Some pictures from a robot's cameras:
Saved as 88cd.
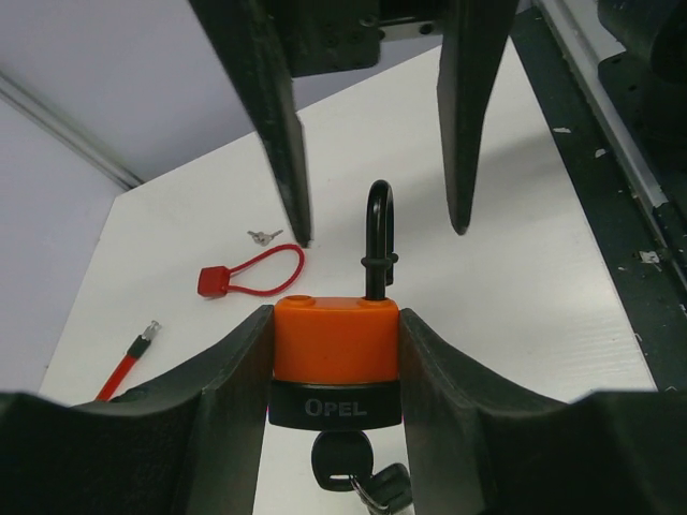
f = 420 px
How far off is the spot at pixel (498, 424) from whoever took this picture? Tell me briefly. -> 2.0 in.
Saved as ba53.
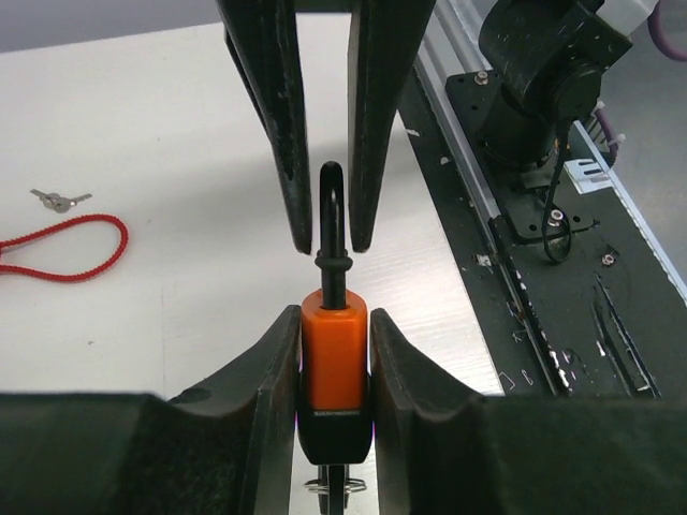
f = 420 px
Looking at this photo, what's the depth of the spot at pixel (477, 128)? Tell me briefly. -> 15.7 in or so.
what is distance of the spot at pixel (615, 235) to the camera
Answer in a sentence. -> That's 13.8 in.
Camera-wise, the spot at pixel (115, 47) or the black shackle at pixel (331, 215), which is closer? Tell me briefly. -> The black shackle at pixel (331, 215), it seems.
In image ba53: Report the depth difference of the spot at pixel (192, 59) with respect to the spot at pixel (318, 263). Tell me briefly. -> Around 13.3 in deeper.
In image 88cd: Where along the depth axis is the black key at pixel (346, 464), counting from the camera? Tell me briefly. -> Roughly 5.7 in from the viewpoint.
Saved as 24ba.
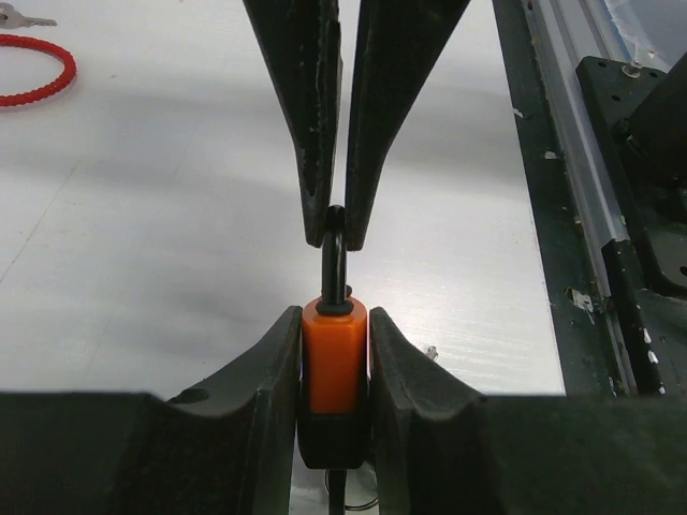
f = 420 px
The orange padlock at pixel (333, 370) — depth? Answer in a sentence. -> It's 4.5 in away.
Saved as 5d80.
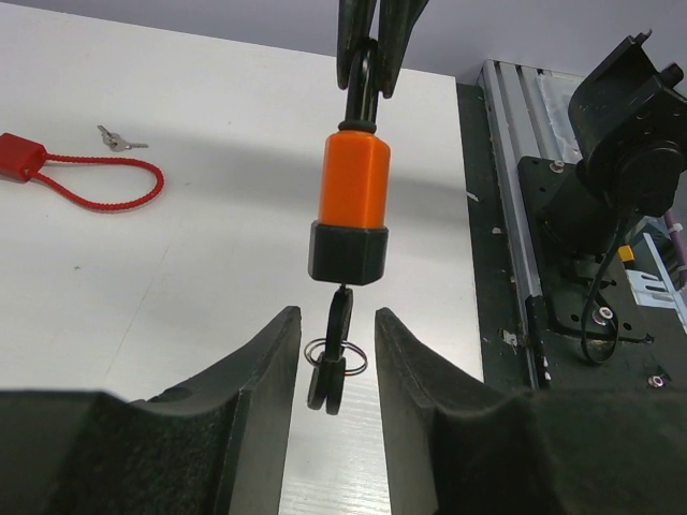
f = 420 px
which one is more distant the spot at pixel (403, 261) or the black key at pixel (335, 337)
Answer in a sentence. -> My answer is the spot at pixel (403, 261).
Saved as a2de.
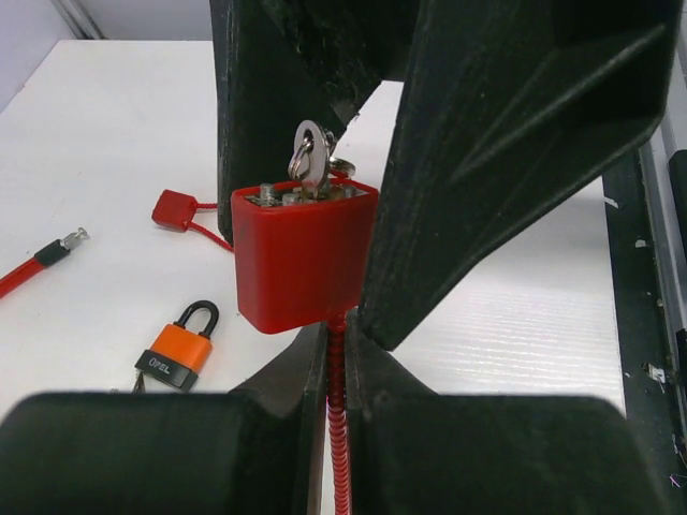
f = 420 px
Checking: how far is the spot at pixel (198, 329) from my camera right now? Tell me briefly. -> 13.6 in, roughly.
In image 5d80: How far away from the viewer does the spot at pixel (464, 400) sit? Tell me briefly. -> Around 2.8 in.
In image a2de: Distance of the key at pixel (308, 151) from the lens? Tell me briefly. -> 3.7 in.
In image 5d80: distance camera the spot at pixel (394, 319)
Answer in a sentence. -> It's about 5.2 in away.
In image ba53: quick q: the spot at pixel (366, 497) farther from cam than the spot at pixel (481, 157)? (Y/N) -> N
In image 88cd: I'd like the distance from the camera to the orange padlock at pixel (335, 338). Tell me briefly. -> 5.2 in, roughly.
